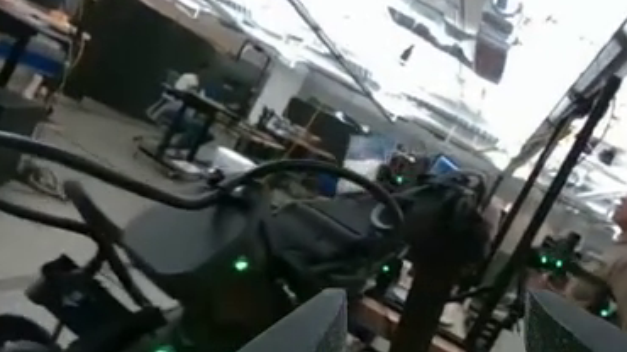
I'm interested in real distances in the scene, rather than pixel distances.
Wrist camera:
A straight line from the spot at (x=360, y=307) to the spot at (x=226, y=33) would be 4.69 m long.
From the viewpoint of this photo, the spot at (x=360, y=307) is 1.85 m away.
Along the camera's viewing axis, the spot at (x=238, y=88) is 5.90 m out.
A straight line from the spot at (x=331, y=134) to the spot at (x=238, y=88) would be 1.11 m long.
Measured from the camera, the spot at (x=426, y=5) is 5.57 m away.
Seen from the camera, the spot at (x=331, y=134) lies at a depth of 5.55 m.
